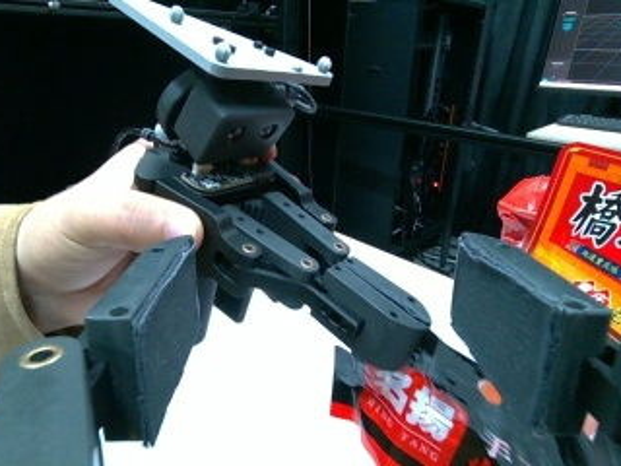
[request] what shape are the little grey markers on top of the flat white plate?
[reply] round, like little balls
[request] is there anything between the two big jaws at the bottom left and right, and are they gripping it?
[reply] the jaws are wide open and don't seem to be gripping anything.
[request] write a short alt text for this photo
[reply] a hand holds a black handheld gripper over a white table with colourful snack packaging nearby.
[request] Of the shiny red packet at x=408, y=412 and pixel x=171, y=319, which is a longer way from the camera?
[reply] the shiny red packet at x=408, y=412
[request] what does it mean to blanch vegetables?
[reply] boil them briefly, then cool them in ice water
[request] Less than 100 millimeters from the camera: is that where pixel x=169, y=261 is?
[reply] yes
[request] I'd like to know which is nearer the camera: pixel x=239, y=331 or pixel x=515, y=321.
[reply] pixel x=515, y=321
